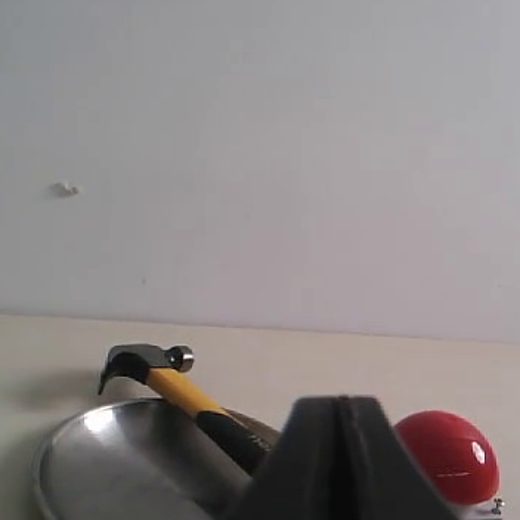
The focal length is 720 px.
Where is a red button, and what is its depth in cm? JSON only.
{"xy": [449, 449], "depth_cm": 52.5}
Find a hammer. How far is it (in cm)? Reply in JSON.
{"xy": [157, 368], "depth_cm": 57.5}
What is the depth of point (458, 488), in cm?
51.2
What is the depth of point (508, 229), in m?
0.88
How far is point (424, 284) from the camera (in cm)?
86.2
